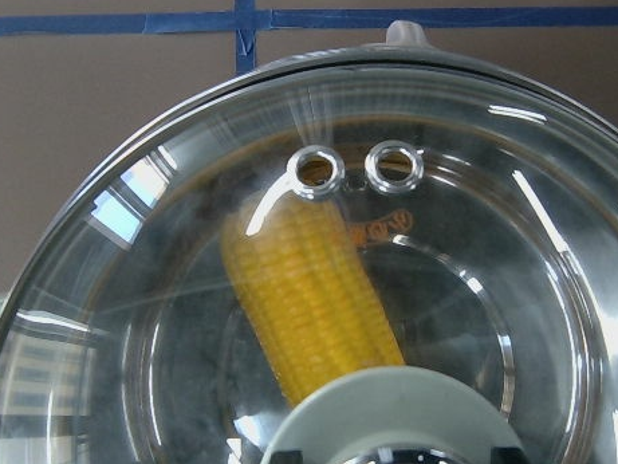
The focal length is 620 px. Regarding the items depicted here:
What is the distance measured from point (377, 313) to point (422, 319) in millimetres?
32

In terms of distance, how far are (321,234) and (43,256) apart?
0.09 meters

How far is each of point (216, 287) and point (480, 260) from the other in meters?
0.11

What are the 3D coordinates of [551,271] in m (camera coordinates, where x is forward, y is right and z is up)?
(0.236, 0.095, -0.015)

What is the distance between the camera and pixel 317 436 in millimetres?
155

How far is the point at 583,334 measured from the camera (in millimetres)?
236

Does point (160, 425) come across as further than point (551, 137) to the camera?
Yes

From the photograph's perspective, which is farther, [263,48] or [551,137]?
[263,48]

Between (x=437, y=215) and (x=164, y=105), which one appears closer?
(x=437, y=215)

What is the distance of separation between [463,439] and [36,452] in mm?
141

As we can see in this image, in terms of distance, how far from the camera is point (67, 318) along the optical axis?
0.709 feet

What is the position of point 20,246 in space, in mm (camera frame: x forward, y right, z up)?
(321, -144, -7)

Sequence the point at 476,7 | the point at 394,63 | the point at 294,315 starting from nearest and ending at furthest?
the point at 394,63 < the point at 294,315 < the point at 476,7

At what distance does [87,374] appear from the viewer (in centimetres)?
22.6

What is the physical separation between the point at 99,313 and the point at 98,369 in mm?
21

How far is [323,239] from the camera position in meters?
0.23

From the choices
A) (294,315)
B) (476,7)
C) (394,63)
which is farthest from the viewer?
(476,7)

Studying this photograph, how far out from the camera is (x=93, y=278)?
0.714 ft

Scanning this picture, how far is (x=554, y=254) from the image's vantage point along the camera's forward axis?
232 millimetres

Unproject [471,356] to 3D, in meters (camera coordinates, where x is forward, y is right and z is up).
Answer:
(0.261, 0.070, -0.053)

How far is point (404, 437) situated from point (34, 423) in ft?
0.42

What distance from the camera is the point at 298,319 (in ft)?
0.76

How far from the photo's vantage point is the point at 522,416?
257mm
